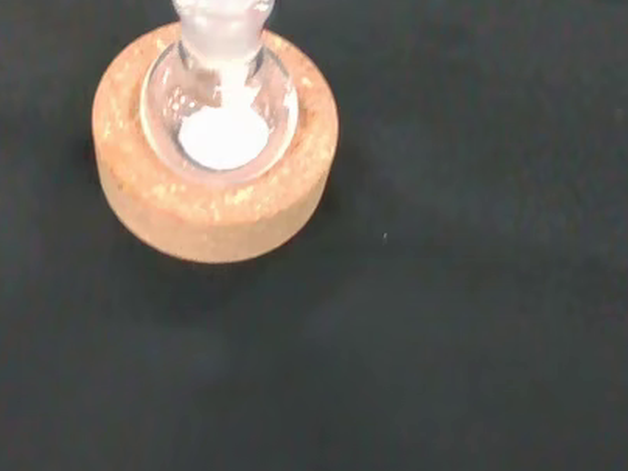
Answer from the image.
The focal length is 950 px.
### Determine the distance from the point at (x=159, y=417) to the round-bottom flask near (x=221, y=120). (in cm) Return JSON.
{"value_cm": 9.2}

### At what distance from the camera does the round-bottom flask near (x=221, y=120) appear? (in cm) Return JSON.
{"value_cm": 29.0}

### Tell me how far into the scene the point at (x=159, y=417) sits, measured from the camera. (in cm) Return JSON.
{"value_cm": 28.9}

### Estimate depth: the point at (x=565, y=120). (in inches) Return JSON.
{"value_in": 14.2}

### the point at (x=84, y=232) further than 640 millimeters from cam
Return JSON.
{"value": false}

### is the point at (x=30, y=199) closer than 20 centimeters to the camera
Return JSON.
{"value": false}

